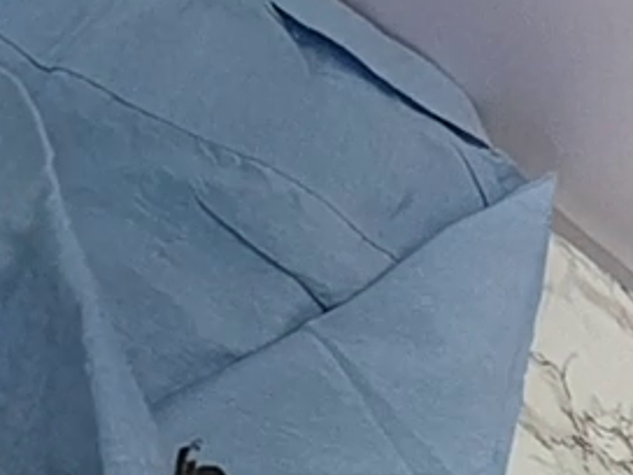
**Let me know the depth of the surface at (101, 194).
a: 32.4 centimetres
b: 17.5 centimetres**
a: 32.4 centimetres

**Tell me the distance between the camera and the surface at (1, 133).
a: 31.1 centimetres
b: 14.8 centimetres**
a: 31.1 centimetres

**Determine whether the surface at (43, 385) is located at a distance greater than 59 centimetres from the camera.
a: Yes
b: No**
b: No

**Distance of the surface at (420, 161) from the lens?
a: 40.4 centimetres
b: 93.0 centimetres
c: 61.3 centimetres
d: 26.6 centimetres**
a: 40.4 centimetres

